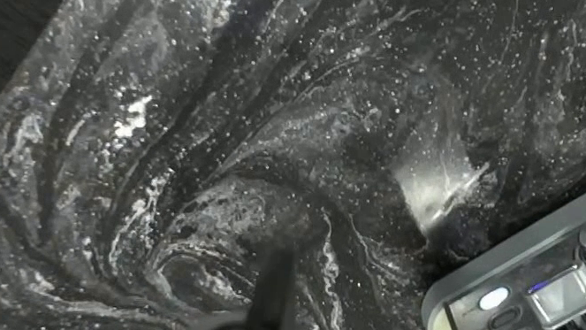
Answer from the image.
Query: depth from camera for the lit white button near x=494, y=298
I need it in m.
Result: 0.337
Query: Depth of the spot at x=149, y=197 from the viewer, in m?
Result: 0.355
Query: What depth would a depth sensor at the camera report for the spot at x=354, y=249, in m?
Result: 0.372
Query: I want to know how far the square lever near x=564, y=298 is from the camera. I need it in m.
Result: 0.286
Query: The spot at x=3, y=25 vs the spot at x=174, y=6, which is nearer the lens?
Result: spot at x=174, y=6
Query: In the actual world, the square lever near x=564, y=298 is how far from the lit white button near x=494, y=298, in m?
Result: 0.054
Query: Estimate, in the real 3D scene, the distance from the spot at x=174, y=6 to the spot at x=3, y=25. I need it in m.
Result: 0.878
